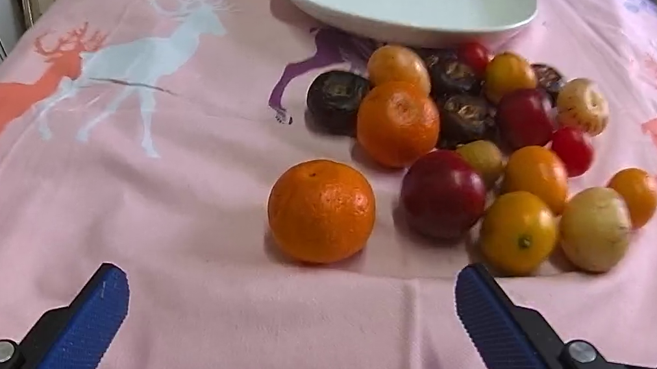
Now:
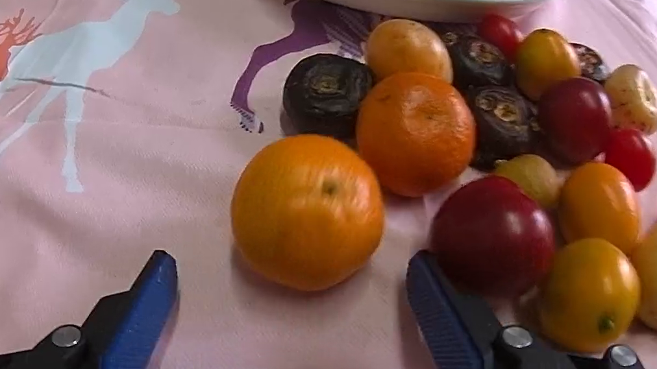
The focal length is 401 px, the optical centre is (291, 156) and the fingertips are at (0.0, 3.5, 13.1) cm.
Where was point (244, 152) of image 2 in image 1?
[278, 136]
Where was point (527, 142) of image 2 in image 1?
[481, 133]
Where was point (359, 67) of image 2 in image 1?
[362, 79]
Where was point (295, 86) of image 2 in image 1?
[316, 91]
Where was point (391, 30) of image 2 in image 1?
[385, 52]
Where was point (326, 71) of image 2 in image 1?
[338, 81]
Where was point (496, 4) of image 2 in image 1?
[477, 34]
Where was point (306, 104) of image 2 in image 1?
[323, 103]
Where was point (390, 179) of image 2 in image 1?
[379, 154]
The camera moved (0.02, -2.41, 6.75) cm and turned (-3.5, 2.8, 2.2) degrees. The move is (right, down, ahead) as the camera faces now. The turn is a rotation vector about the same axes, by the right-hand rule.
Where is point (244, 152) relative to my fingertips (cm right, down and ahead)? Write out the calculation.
In image 1: (278, 136)
Lens distortion: small
With the camera's turn undone = (278, 136) rotated by (3.5, -2.8, -2.2) degrees = (257, 112)
Shift in y = 112 - 152 = -40 px
Pixels from centre = 112 - 156 = -44 px
Depth = (focal length * move down - pixels from centre * move ahead) / shift = (401 * (-2.41) - (-44) * 6.75) / (-40) = (-966.41 - (-297)) / (-40) = -669.41 / (-40) = 16.7 cm
Right of the camera = (x - centre x) * depth / focal length = (244 - 291) * 16.7 / 401 = -2.0 cm
Down from the camera = (y - centre y) * depth / focal length = (152 - 156) * 16.7 / 401 = -0.2 cm
From the fingertips = (right, down, depth) - fingertips = (-2.0, -0.2, 16.7) - (0.0, 3.5, 13.1) = (-2.0, -3.7, 3.6) cm
Between the fingers? no
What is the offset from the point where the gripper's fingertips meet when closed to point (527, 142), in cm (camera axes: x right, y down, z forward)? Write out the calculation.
In image 1: (481, 133)
Lens distortion: too large to triangulate
Depth: about 14.5 cm
Right of the camera: about 9.8 cm
Down from the camera: about -0.6 cm
From the fingertips = (right, down, depth) - fingertips = (9.8, -0.6, 14.5) - (0.0, 3.5, 13.1) = (9.8, -4.1, 1.4) cm
Between the fingers? no
